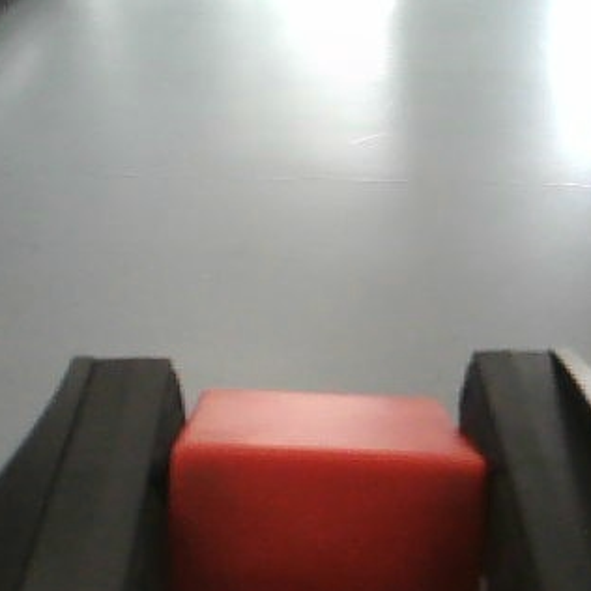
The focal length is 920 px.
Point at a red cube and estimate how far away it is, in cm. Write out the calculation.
Position in the image: (328, 511)
Edges: (171, 517), (483, 517)
Span in the image = 483 - 171 = 312 px
Actual span: about 3.2 cm
Distance from the camera = focal length * actual span / span in the image = 920 * 3.2 / 312 = 9.4 cm
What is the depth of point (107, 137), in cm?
240.9
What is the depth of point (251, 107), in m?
2.546
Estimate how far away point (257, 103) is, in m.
2.556
